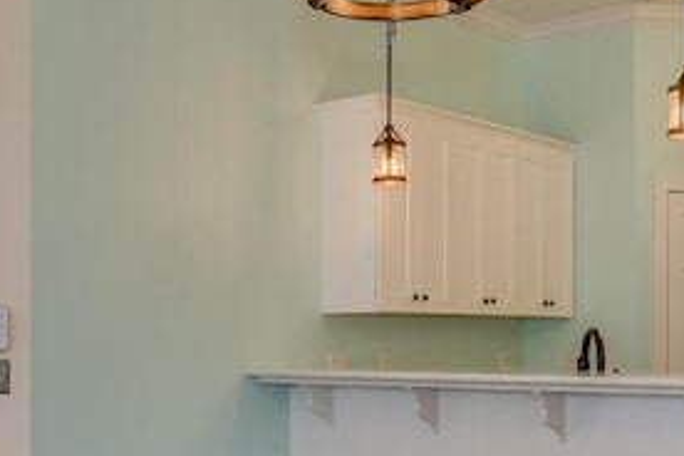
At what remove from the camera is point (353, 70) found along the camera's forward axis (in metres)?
5.68

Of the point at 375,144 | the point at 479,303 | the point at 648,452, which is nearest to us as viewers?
the point at 648,452

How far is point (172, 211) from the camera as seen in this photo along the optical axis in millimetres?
4726

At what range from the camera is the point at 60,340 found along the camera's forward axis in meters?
4.26

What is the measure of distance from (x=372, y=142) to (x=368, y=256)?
1.74 feet

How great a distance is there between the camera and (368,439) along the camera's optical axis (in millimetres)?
4858

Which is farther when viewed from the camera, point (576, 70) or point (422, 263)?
point (576, 70)

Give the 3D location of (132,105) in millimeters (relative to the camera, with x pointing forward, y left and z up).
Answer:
(4589, 864, 503)

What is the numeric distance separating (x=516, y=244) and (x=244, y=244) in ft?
6.07

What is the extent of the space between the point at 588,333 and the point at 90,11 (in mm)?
3165

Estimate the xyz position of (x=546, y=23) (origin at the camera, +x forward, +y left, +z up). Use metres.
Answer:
(6.80, -1.20, 1.21)

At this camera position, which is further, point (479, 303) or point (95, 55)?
point (479, 303)

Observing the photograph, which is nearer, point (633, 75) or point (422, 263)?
point (422, 263)

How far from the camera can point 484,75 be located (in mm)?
6686

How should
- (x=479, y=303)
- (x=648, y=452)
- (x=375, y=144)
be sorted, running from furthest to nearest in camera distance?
(x=479, y=303)
(x=375, y=144)
(x=648, y=452)

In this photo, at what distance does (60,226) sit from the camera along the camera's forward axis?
14.1ft

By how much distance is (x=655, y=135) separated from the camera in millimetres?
6577

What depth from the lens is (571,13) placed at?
21.8 feet

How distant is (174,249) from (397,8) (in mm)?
1964

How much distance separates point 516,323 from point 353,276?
189 cm

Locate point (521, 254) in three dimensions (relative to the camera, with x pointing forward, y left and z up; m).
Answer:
(6.28, -0.99, -0.15)

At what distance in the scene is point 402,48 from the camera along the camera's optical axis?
603 cm

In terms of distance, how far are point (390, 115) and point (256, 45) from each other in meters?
0.70
